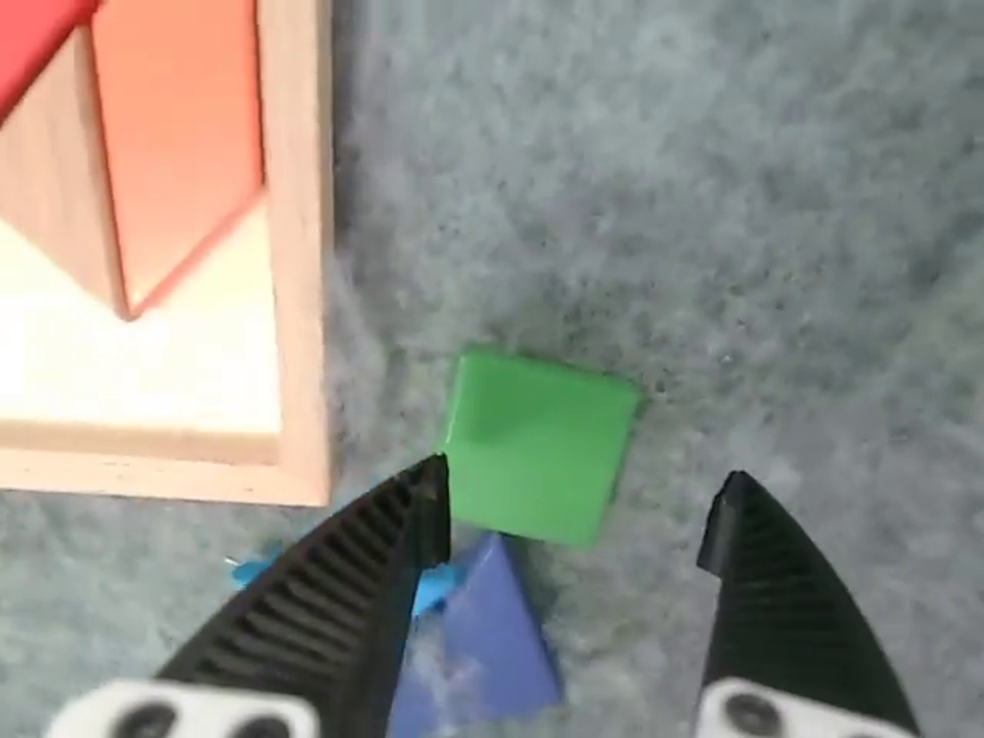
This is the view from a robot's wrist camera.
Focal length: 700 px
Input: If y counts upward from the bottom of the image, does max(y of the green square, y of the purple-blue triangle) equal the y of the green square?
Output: yes
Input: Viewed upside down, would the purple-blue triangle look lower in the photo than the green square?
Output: no
